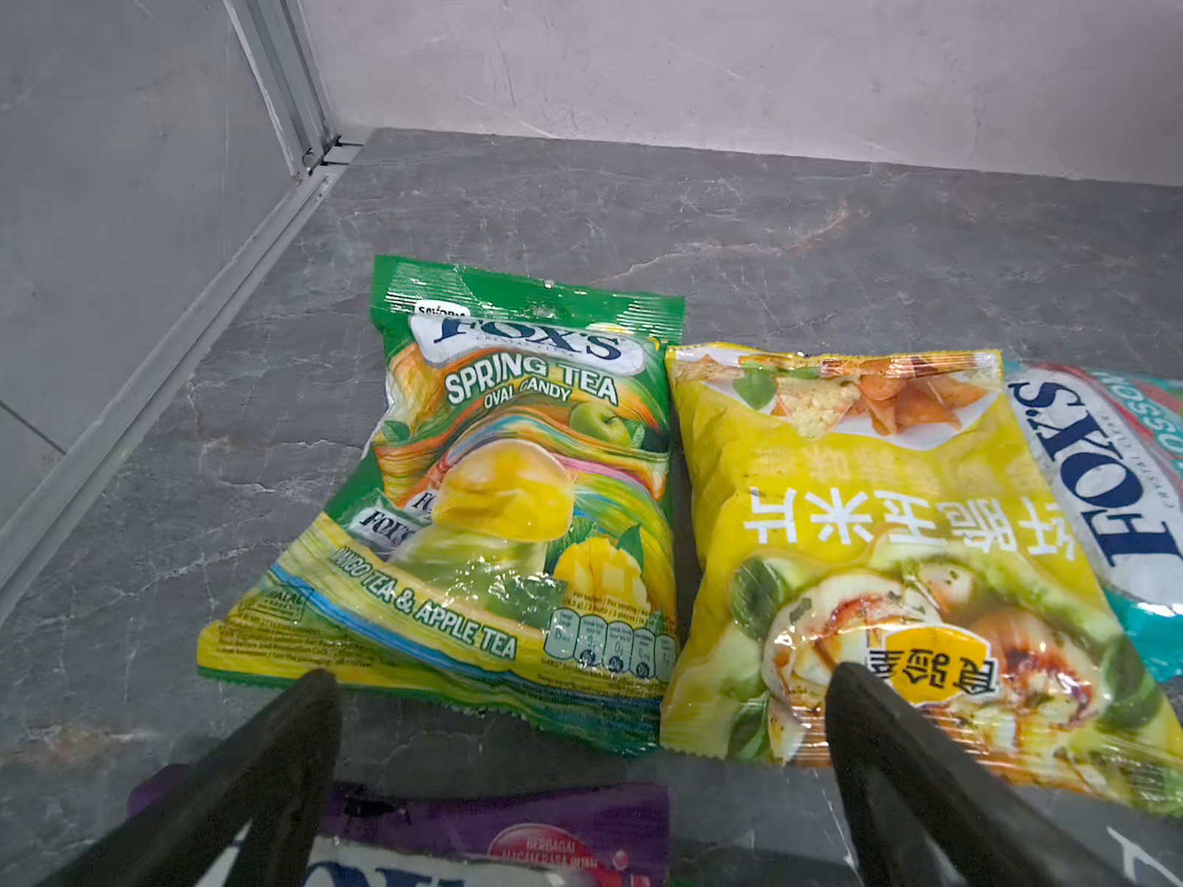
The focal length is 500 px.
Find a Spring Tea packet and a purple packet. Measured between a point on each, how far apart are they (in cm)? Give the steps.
Spring Tea packet: pixel (474, 583), depth ≈ 13.6 cm
Purple packet: pixel (592, 829), depth ≈ 12.3 cm
Offset in the image plane ≈ 6.2 cm
Depth offset = 13.6 − 12.3 = 1.3 cm
Straight-line distance = √(offset in the image plane² + depth offset²) = √(6.2² + 1.3²) = 6.3 cm
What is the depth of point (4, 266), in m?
0.23
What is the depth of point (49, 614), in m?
0.17
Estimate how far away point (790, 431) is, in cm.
16.2
